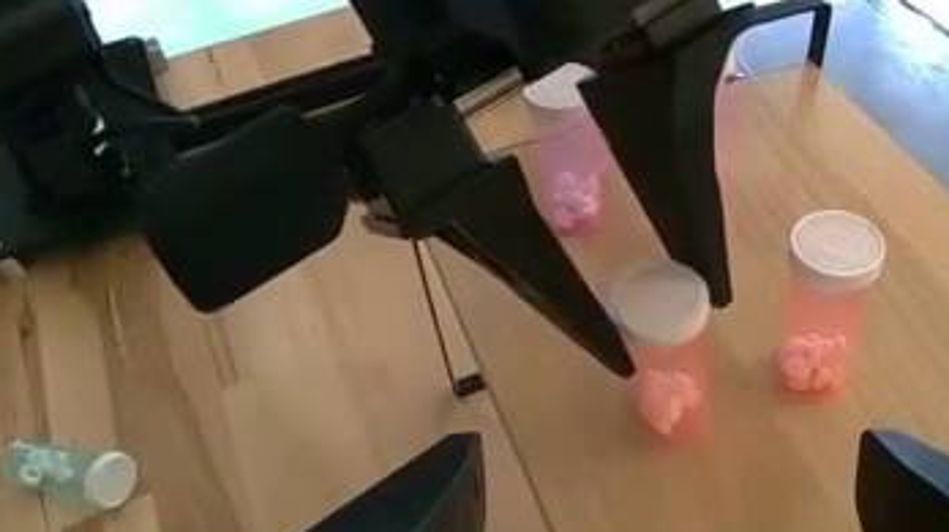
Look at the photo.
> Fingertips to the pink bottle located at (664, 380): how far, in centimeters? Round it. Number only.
18
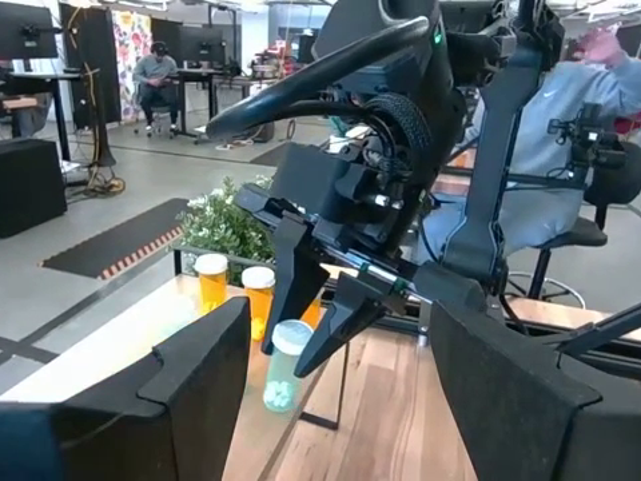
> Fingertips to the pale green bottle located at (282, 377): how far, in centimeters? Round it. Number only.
19
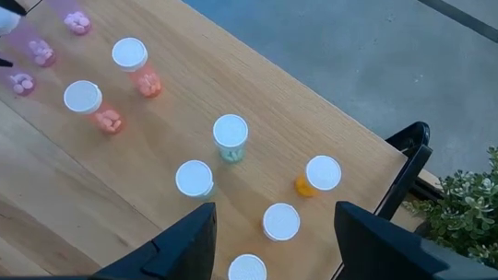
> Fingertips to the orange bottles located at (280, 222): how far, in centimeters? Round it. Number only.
11
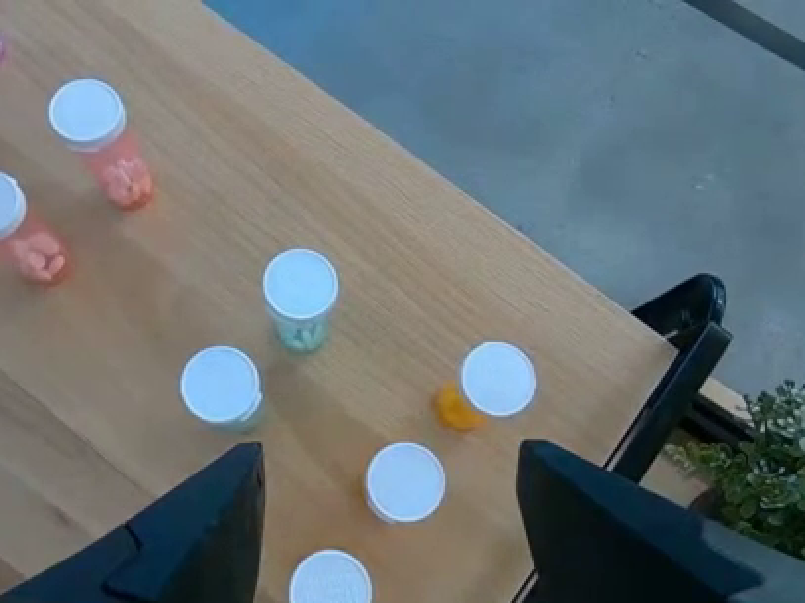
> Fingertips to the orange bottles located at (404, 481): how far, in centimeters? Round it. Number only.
11
